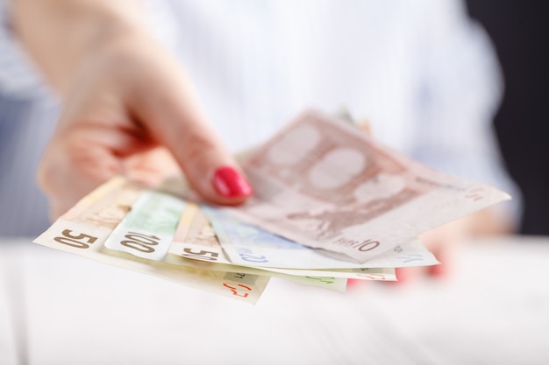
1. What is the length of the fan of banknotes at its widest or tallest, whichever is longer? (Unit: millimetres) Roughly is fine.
184 mm
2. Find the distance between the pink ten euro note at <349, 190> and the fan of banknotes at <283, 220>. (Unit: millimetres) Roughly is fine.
36 mm
